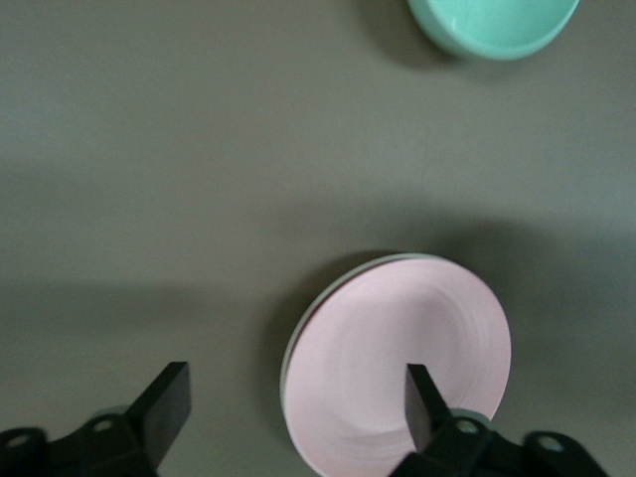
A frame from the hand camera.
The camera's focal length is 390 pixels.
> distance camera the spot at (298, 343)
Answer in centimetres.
27.1
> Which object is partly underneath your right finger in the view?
The pink plate
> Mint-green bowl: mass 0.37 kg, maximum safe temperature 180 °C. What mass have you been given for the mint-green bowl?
0.37 kg
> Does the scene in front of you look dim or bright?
Dim
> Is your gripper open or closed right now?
Open
